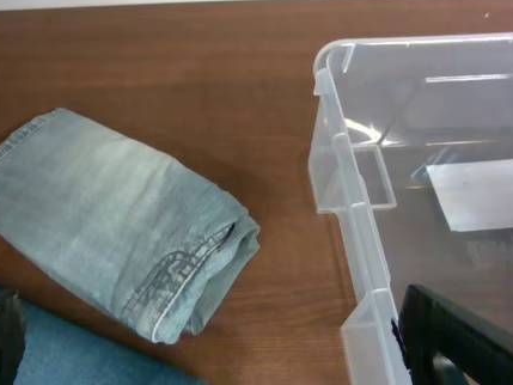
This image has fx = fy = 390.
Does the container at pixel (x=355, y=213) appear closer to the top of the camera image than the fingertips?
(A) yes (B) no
(A) yes
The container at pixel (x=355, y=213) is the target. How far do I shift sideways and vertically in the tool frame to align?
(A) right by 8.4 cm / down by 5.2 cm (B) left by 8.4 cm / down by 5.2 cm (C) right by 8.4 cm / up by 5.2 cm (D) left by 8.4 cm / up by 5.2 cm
(A) right by 8.4 cm / down by 5.2 cm
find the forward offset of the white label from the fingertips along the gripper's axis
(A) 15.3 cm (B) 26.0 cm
(B) 26.0 cm
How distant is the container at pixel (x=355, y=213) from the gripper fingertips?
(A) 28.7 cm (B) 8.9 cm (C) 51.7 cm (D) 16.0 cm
(D) 16.0 cm
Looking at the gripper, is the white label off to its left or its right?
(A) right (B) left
(A) right
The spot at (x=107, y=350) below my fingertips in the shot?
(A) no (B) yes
(B) yes
